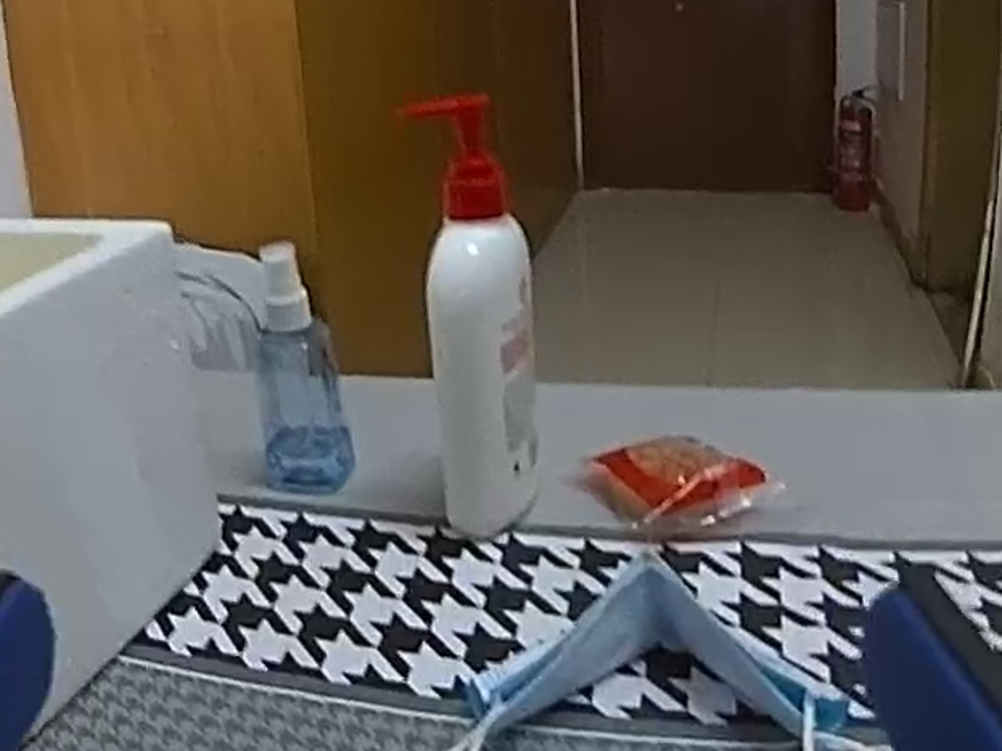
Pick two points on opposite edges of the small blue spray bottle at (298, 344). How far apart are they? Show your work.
Physical size ≈ 13.0 cm
Endpoints: (290, 244), (312, 490)
Apparent size = √((312 − 290)² + (490 − 244)²) = 247 px
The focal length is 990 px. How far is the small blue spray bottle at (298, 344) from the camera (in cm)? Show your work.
Distance from the camera = focal length × physical size ÷ apparent size = 990 × 13.0 ÷ 247 = 52.1 cm
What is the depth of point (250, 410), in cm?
59.8
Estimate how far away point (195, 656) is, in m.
0.381
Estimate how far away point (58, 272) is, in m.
0.354
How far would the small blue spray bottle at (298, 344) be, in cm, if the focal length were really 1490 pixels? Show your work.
Distance from the camera = focal length × physical size ÷ apparent size = 1490 × 13.0 ÷ 247 = 78.4 cm
